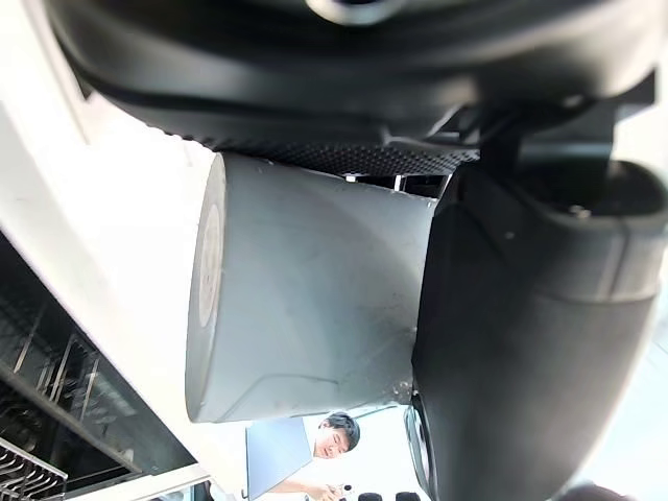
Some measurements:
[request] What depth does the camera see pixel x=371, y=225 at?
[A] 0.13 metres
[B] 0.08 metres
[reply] [B] 0.08 metres
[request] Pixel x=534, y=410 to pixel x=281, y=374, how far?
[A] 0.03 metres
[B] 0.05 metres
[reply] [B] 0.05 metres
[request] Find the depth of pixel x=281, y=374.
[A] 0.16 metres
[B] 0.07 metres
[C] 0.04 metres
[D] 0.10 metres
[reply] [B] 0.07 metres
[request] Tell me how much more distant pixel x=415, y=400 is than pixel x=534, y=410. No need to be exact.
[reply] 0.03 metres.
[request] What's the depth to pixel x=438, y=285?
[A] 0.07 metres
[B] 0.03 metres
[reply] [A] 0.07 metres
